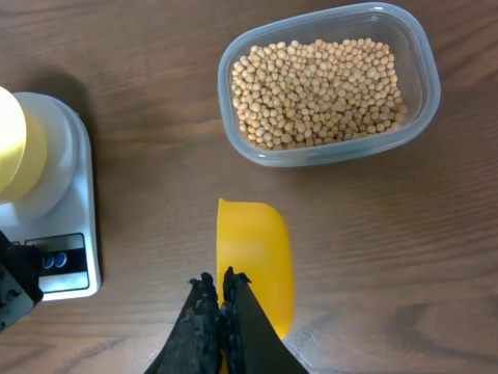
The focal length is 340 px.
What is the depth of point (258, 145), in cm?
26.5
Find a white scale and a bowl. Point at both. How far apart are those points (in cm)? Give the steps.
White scale: at (49, 219), depth ≈ 33.9 cm
Bowl: at (378, 21), depth ≈ 26.8 cm
Gap across the image ≈ 34.1 cm
Depth gap = 33.9 − 26.8 = 7.1 cm
Straight-line distance = √(gap across the image² + depth gap²) = √(34.1² + 7.1²) = 34.8 cm
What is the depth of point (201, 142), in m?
0.345
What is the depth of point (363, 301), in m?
0.290
